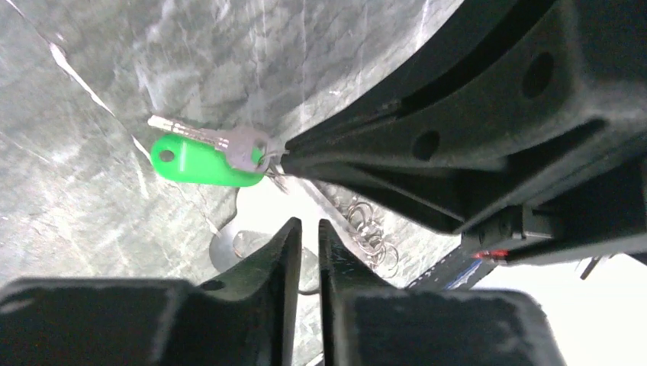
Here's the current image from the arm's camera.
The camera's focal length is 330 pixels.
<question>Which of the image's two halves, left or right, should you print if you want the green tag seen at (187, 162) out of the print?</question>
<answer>Right.</answer>
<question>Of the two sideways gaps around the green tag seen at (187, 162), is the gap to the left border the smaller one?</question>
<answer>Yes.</answer>
